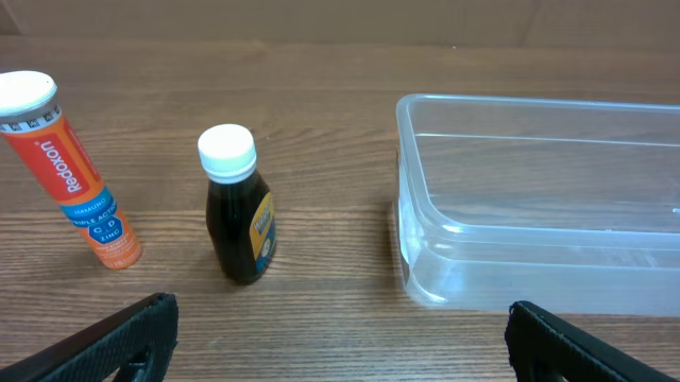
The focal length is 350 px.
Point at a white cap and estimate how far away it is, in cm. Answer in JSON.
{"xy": [227, 153], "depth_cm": 17.9}
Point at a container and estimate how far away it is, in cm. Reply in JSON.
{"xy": [537, 206], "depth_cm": 31.7}
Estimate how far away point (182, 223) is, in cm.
28.5
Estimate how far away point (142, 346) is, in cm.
8.0
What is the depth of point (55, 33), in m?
0.546
